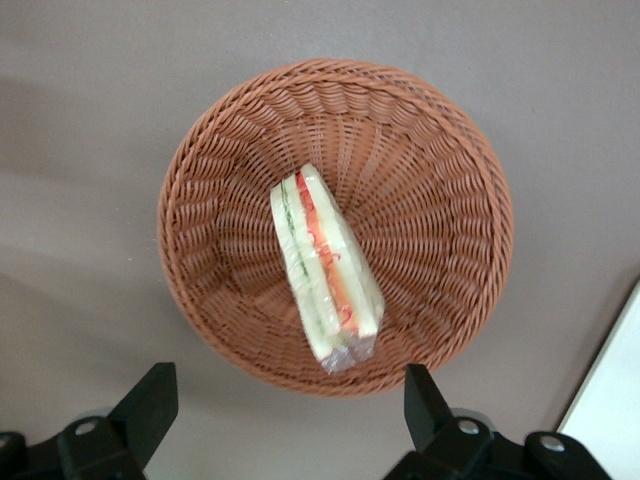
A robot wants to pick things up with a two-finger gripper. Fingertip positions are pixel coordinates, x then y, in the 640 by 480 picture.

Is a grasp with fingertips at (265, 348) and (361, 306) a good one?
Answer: No

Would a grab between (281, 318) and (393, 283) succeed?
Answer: Yes

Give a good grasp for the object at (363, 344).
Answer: [[285, 326], [384, 265]]

